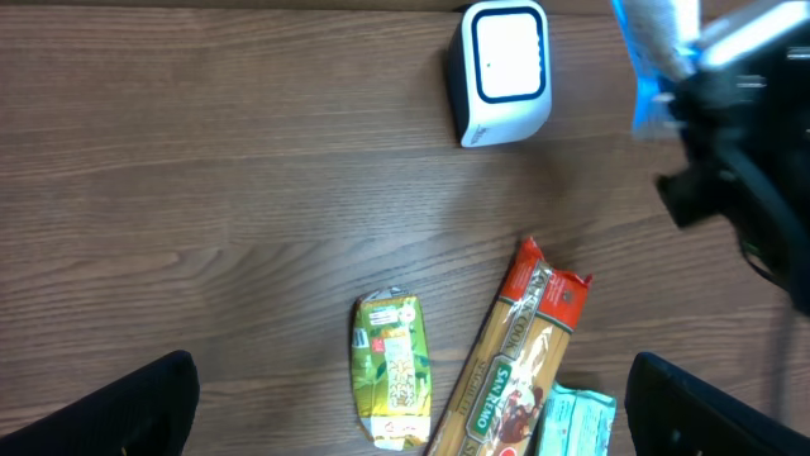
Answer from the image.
Operator check: the teal packet @ (x=577, y=411) left or right of TCP?
Answer:
Right.
How much further along its pointing direction must the tool tip go to reach the level of the teal packet @ (x=577, y=411) in cm? A rough figure will do.
Answer:
About 21 centimeters.
Based on the wrist camera, what up or down move of the end effector aligns it with the pasta packet @ (x=501, y=390) in cm? A rough figure will do.
Answer:
Down 23 centimeters.
distance from camera to the pasta packet @ (x=501, y=390) in cm? A rough figure will do.
Answer:
About 38 centimeters.
Need the left-right offset of the pasta packet @ (x=501, y=390) wrt the fingertips. Report lengths in cm. A rough figure will do.
Answer:
Right 9 centimeters.
